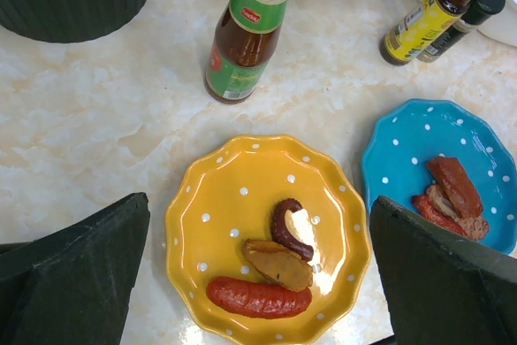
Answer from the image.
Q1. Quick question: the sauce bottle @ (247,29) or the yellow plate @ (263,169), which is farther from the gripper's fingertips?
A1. The yellow plate.

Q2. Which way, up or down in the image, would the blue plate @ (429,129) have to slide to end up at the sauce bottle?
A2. Up.

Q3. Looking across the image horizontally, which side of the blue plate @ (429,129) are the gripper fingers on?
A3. Left.

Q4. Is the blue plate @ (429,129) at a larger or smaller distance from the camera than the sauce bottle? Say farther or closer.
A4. Farther.

